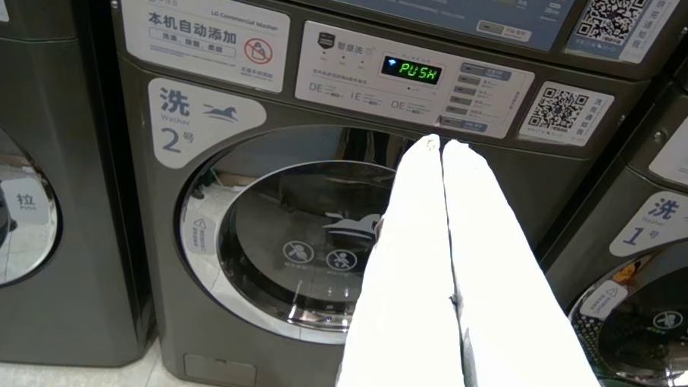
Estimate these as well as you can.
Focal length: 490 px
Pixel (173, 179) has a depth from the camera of 75.4 centimetres.
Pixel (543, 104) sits 61.5 centimetres from the camera.
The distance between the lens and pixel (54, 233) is 87.1 centimetres.
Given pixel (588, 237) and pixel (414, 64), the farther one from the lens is pixel (588, 237).
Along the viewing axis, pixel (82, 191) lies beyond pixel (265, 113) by 16.4 centimetres.
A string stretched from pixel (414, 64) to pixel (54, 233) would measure 66.3 centimetres.
